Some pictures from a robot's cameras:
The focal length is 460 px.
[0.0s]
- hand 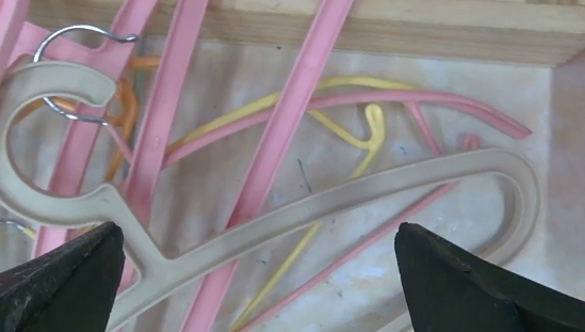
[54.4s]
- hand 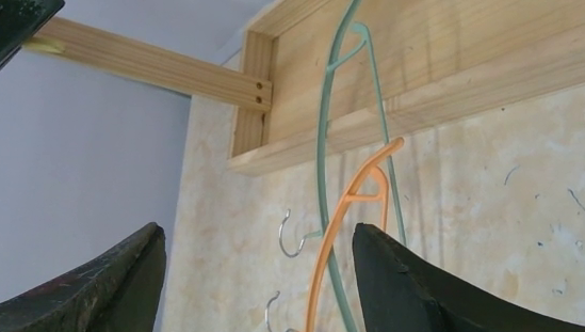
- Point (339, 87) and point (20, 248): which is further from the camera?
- Point (20, 248)
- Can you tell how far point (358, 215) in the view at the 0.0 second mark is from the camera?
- 301mm
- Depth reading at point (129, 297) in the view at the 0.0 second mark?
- 233mm
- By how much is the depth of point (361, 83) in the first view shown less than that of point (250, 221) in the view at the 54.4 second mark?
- 385mm
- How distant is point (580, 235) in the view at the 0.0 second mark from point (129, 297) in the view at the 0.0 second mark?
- 268mm
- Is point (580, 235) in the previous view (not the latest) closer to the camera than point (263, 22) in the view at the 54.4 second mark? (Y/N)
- Y
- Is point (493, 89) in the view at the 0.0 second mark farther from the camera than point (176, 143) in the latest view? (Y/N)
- N
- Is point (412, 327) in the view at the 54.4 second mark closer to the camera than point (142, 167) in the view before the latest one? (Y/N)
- Y
